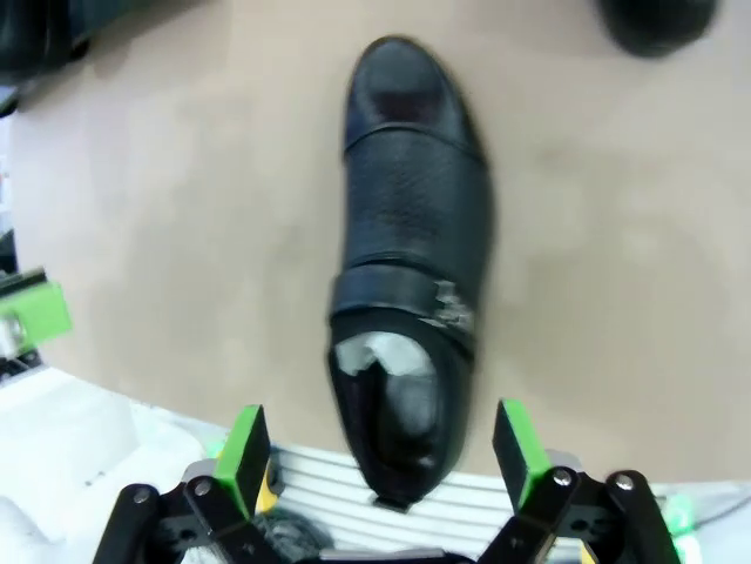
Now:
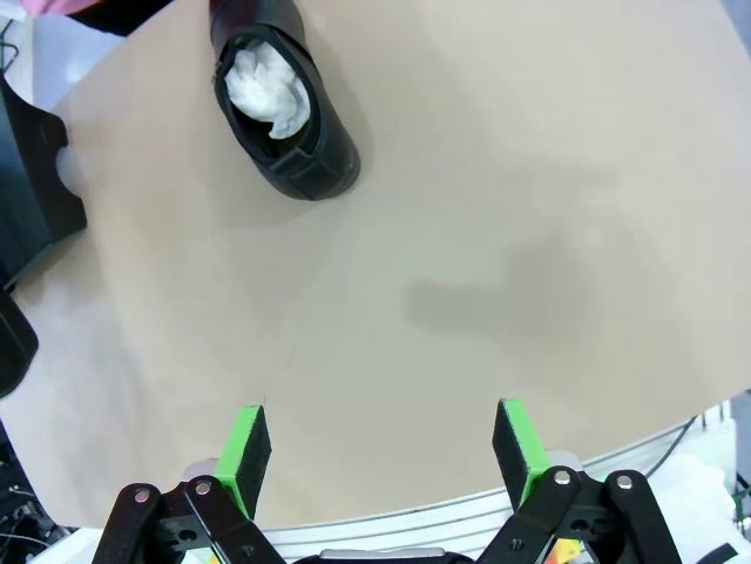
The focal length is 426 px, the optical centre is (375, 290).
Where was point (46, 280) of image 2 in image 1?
[134, 47]
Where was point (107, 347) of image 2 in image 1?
[196, 150]
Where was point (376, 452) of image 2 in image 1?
[554, 404]
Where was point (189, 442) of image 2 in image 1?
[278, 313]
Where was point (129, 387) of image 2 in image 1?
[211, 213]
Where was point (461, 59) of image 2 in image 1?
out of view
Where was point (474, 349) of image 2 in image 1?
[724, 316]
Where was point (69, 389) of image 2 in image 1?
[116, 199]
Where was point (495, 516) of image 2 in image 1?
hidden
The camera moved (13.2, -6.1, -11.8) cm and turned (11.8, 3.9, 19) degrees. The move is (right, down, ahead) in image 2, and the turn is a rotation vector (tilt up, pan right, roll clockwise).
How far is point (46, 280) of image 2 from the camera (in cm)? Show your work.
Same point in image 1: (134, 47)
Lens distortion: too large to triangulate
Estimated depth ≈ 45.6 cm
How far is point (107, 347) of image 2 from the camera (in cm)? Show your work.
Same point in image 1: (196, 150)
Lens distortion: too large to triangulate
Estimated depth ≈ 43.9 cm
